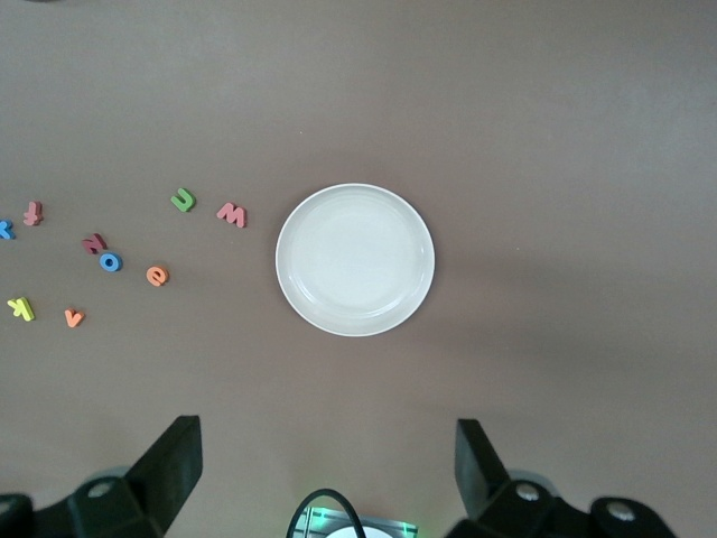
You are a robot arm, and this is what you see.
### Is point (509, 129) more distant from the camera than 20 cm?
yes

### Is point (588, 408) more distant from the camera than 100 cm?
no

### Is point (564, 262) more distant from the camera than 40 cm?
yes

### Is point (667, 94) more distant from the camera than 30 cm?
yes

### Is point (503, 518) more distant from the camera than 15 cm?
no

